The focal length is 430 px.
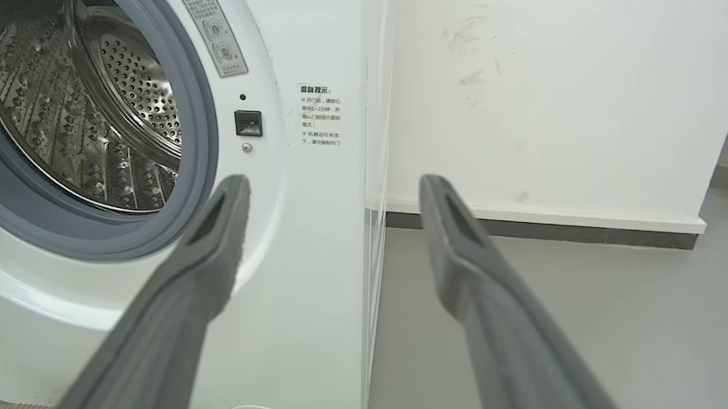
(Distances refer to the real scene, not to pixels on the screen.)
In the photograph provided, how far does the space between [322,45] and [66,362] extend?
1.701ft

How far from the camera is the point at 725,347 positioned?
2.547 ft

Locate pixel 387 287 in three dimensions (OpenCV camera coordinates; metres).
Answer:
(0.043, 0.163, 0.888)

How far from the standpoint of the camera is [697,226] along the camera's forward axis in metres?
0.956

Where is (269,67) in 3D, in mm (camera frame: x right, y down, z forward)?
(-72, -105, 319)

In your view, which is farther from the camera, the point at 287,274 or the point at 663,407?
the point at 663,407

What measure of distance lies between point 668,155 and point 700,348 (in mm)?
364

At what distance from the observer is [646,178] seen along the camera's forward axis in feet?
3.049

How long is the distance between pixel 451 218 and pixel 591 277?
3.105 feet

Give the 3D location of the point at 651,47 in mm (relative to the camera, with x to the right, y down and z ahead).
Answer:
(525, -288, 802)

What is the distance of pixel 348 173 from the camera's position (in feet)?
1.117

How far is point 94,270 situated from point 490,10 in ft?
2.540

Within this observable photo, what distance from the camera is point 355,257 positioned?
15.04 inches

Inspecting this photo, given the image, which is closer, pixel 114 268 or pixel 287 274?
pixel 287 274

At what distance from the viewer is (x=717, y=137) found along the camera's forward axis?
86.9 cm

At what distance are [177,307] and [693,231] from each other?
1145 millimetres

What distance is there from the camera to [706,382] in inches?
28.27

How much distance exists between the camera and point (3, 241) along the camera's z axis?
1.515ft

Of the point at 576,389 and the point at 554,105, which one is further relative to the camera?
the point at 554,105

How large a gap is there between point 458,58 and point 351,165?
2.020ft

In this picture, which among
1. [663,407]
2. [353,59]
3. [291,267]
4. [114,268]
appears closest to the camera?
[353,59]

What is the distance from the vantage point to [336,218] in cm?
36.3

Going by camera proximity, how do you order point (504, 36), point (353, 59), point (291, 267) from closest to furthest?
point (353, 59) < point (291, 267) < point (504, 36)
